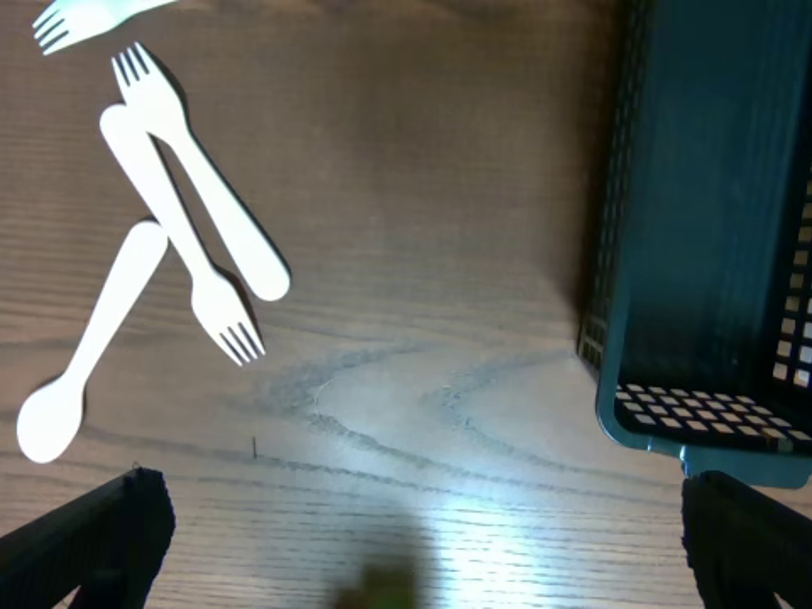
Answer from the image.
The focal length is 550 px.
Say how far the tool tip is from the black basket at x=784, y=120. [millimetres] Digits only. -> 318
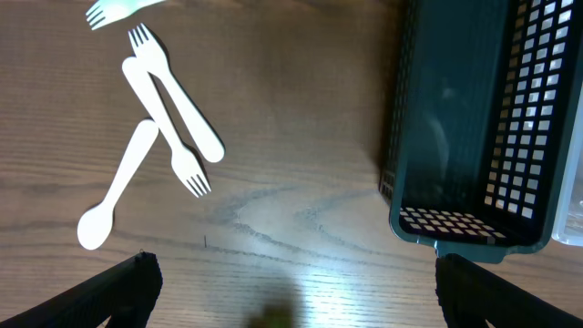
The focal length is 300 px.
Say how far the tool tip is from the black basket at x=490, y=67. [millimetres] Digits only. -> 317
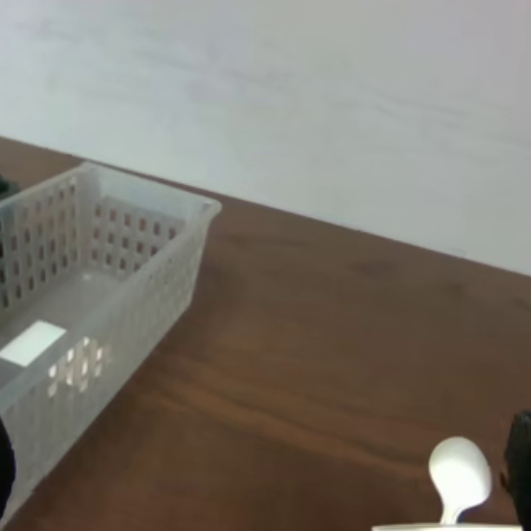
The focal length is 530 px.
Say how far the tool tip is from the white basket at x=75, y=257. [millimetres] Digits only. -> 373
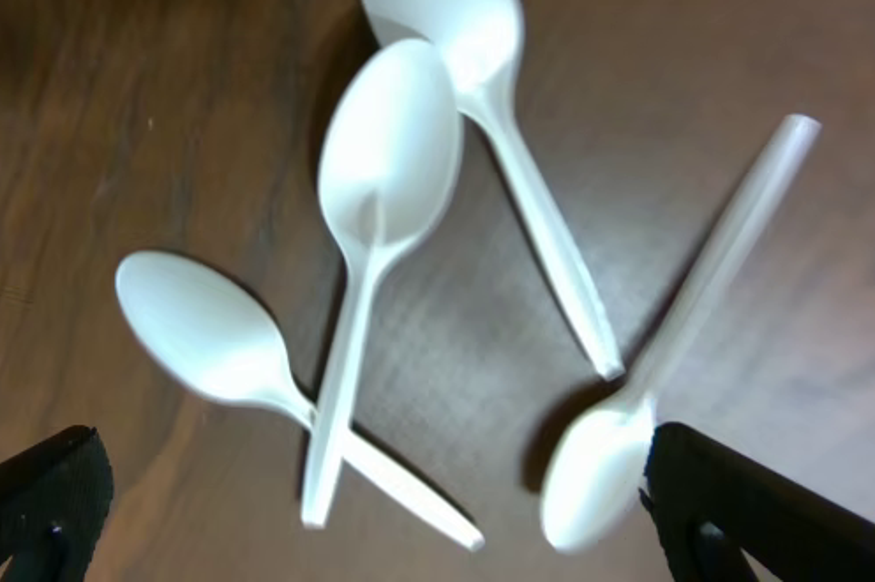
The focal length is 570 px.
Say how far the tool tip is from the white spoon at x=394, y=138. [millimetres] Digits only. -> 95
